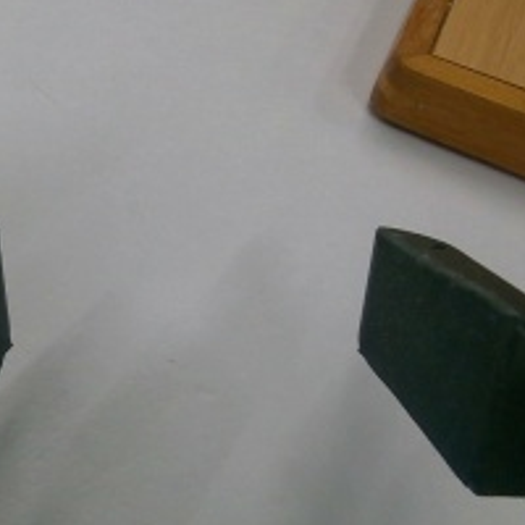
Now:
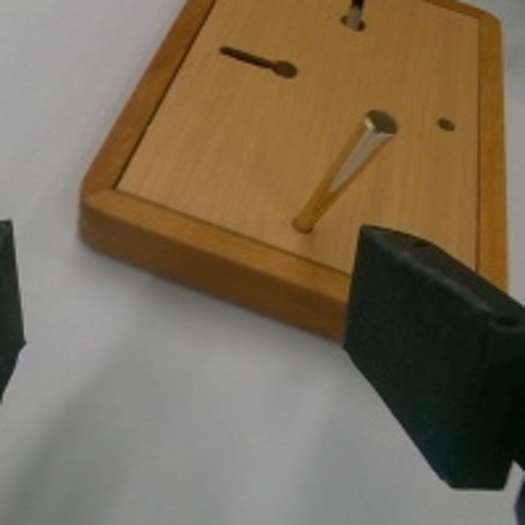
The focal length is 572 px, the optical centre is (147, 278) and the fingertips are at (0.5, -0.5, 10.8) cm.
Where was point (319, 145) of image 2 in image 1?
out of view
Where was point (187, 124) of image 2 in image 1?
out of view
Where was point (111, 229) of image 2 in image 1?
[424, 95]
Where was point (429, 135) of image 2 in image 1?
out of view
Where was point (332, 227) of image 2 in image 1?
out of view
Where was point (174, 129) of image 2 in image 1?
[482, 3]
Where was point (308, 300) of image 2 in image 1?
out of view
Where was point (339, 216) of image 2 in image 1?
out of view
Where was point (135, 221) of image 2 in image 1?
[458, 85]
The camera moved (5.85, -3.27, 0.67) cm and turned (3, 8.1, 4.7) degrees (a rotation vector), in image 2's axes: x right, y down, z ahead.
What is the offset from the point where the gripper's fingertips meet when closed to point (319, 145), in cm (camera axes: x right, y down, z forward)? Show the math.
In image 1: out of view, so can't triangulate
Depth ~ 17.9 cm
Right of the camera = (x - centre x) * depth / focal length = (319 - 147) * 17.9 / 572 = 5.4 cm
Down from the camera = (y - centre y) * depth / focal length = (145 - 278) * 17.9 / 572 = -4.2 cm
From the fingertips = (right, down, depth) - fingertips = (5.4, -4.2, 17.9) - (0.5, -0.5, 10.8) = (4.9, -3.7, 7.1) cm
Would the fingertips close on that exact spot? no
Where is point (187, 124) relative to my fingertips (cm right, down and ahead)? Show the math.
In image 1: out of view, so can't triangulate
Depth ~ 17.6 cm
Right of the camera = (x - centre x) * depth / focal length = (187 - 147) * 17.6 / 572 = 1.2 cm
Down from the camera = (y - centre y) * depth / focal length = (124 - 278) * 17.6 / 572 = -4.7 cm
From the fingertips = (right, down, depth) - fingertips = (1.2, -4.7, 17.6) - (0.5, -0.5, 10.8) = (0.7, -4.2, 6.8) cm
Would the fingertips close on that exact spot? no
